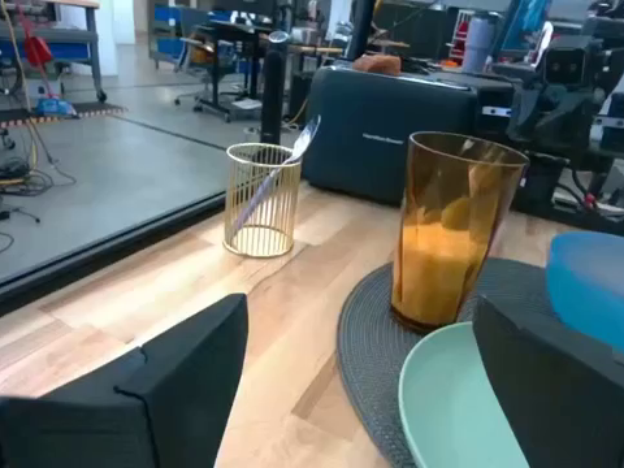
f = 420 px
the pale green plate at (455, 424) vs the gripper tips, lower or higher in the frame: lower
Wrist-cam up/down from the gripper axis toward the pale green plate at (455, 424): down
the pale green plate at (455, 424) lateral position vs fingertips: 75 mm right
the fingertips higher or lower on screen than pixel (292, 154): lower
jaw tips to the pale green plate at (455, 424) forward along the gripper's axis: 119 mm
